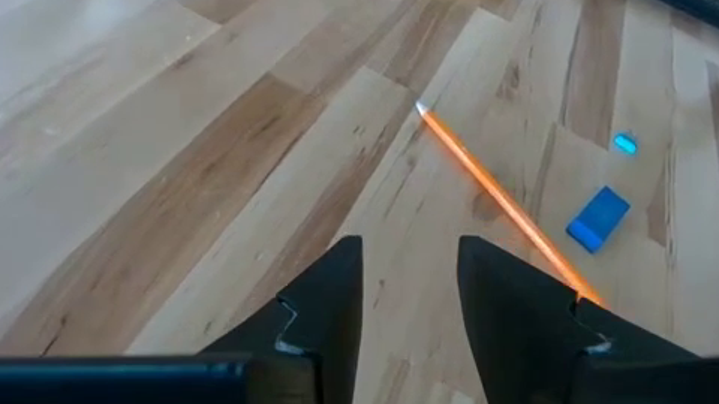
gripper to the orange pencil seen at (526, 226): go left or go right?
right
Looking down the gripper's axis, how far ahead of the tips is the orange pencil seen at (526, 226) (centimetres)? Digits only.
15
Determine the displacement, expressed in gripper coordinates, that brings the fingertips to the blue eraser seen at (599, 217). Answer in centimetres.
right: 12, down: 7, forward: 17
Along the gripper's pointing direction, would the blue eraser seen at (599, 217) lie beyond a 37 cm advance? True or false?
false
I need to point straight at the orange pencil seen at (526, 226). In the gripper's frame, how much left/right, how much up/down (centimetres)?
right: 7, down: 6
